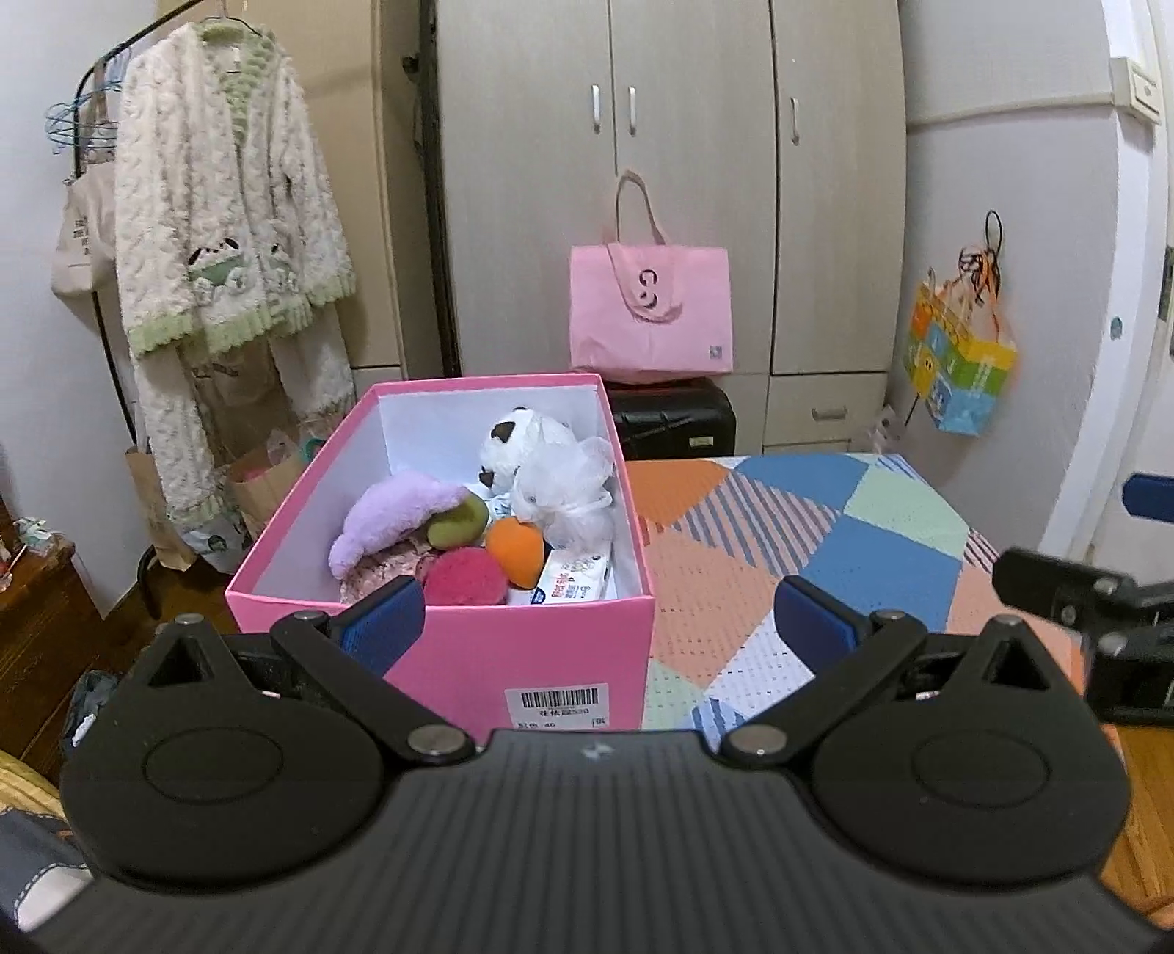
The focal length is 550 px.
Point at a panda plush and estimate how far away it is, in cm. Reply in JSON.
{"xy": [523, 428], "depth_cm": 44.1}
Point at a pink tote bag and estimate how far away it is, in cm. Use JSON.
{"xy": [650, 310], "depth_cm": 102.4}
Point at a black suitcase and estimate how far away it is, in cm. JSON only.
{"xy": [682, 419], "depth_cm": 101.4}
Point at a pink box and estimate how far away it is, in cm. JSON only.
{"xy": [470, 657], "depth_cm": 22.8}
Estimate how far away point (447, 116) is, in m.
0.926
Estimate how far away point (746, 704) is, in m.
0.291
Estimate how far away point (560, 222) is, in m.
1.043
